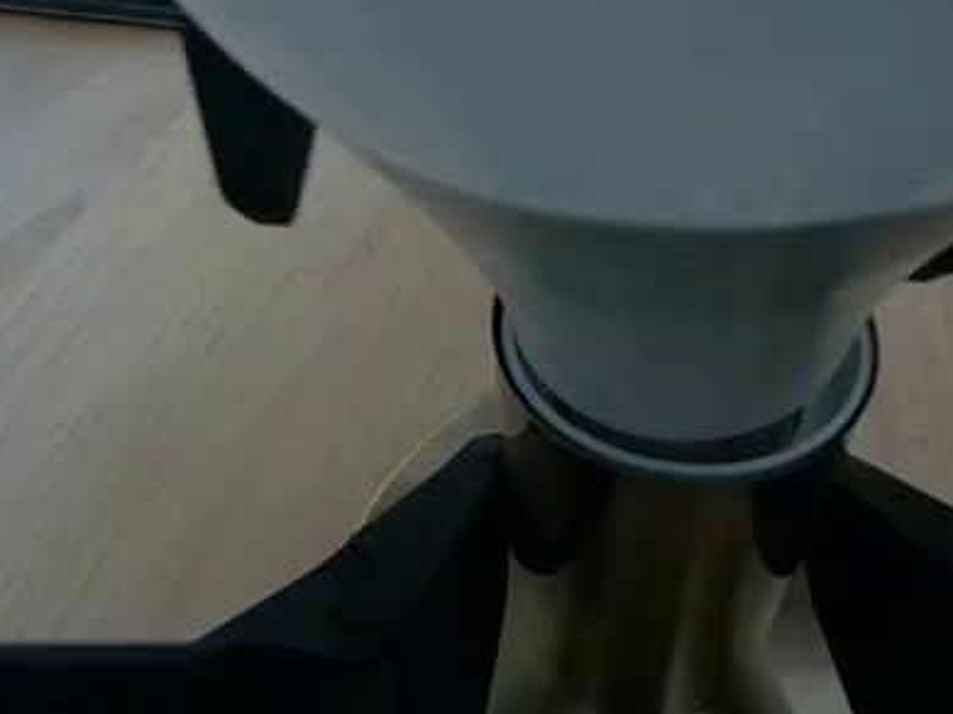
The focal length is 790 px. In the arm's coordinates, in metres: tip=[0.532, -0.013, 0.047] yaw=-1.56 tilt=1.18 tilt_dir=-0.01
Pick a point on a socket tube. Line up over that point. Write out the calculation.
Socket tube: pixel (651, 632)
Where the gripper would land: (628, 631)
Error right in the picture ≈ -0.001 m
Error up in the picture ≈ -0.022 m
Picture right, in the arm's axes = (cos(yaw), sin(yaw)) = (cos(-1.56), sin(-1.56)) = (0.011, -1.000)
Picture up, in the arm's axes = (-sin(yaw), cos(yaw)) = (1.000, 0.011)
Move = error right × picture right + error up × picture up = -0.001 × (0.011, -1.000) + (-0.022) × (1.000, 0.011) = (-0.022, 0.001) m
New position = tip + move = (0.532, -0.013) + (-0.022, 0.001) = (0.510, -0.012) m
Distance to move = √((-0.022)² + 0.001²) = 0.022 m
Lined up already (within 0.02 m)? 0.022 ≥ 0.02, so no
